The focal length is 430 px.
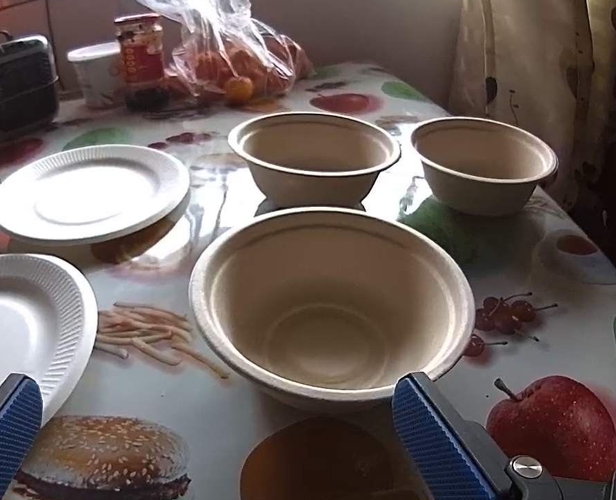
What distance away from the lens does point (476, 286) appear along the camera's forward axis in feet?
0.864

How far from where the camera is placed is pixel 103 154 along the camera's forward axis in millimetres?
380

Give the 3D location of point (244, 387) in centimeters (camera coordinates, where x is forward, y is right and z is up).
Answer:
(19.6, -2.9, -6.6)

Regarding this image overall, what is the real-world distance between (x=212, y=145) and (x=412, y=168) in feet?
0.669

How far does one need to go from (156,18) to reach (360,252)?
44.1 cm

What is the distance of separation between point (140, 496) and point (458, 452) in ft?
0.433

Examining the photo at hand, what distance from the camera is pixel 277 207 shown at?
0.330 metres

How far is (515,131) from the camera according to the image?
13.65 inches

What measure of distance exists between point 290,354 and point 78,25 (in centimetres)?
79.7

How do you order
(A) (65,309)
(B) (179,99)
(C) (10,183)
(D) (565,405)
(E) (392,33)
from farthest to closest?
(E) (392,33)
(B) (179,99)
(C) (10,183)
(A) (65,309)
(D) (565,405)

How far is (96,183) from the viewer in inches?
13.65

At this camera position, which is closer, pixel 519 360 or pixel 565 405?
pixel 565 405

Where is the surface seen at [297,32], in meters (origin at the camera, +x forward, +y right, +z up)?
(0.732, -0.003, 0.408)

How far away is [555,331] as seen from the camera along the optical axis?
229 millimetres

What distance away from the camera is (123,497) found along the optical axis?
0.465 ft

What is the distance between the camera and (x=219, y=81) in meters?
0.535

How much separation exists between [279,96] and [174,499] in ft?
1.768

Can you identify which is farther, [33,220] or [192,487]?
[33,220]

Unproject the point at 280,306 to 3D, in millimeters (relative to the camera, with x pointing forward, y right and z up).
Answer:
(233, -15, -31)

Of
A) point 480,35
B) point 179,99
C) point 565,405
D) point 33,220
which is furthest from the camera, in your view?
point 480,35

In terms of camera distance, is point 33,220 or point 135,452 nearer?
point 135,452

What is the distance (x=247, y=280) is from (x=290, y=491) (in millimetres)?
107

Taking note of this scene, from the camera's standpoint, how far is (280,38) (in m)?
0.590
